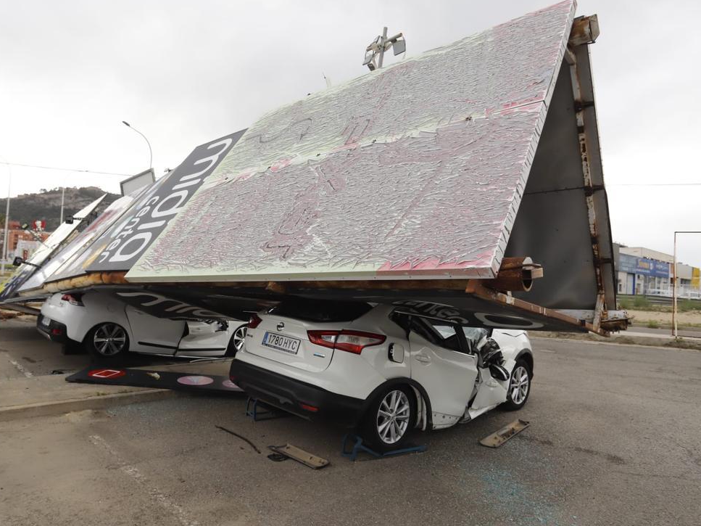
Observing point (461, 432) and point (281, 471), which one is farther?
point (461, 432)

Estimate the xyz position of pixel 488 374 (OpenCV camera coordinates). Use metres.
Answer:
(1.57, 1.27, 5.61)

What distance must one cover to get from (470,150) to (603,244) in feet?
8.08

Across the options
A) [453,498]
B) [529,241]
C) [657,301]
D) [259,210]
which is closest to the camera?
[453,498]

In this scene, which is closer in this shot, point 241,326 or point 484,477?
point 484,477

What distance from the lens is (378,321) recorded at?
443 centimetres

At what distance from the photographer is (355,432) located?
4.24 metres

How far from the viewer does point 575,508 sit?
12.1ft

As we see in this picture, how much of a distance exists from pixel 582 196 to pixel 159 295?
5.10 m

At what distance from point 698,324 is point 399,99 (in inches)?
975

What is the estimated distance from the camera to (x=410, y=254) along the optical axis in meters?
2.98

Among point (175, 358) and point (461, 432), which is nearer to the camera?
point (461, 432)

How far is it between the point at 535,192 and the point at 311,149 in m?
2.46

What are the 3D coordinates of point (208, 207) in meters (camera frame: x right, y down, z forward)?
(-1.69, -0.66, 5.58)

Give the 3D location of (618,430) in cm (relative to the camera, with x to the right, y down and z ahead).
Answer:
(309, 194, 576)

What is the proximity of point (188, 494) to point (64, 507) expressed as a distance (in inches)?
31.2

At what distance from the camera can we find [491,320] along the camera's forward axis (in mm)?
4347

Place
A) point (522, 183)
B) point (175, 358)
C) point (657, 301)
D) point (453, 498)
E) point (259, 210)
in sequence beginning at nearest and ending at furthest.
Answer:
1. point (522, 183)
2. point (453, 498)
3. point (259, 210)
4. point (175, 358)
5. point (657, 301)

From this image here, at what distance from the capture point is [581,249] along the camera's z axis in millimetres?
5318

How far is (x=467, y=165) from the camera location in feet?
11.2

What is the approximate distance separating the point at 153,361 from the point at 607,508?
7007 millimetres

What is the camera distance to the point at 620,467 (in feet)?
15.0

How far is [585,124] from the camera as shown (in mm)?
4523
